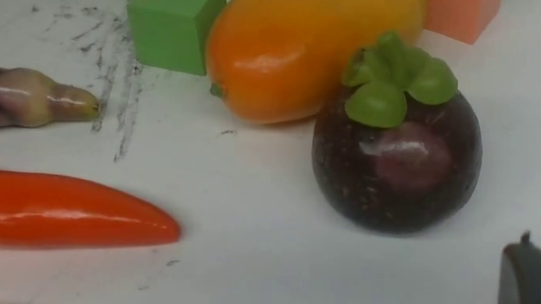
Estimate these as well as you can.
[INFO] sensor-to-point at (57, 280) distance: 10.5 in
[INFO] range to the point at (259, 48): 10.9 in
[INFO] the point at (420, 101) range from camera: 9.4 in
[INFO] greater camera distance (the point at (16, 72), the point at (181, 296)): the point at (16, 72)
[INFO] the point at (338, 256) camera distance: 10.5 in
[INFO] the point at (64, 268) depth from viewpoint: 10.7 in
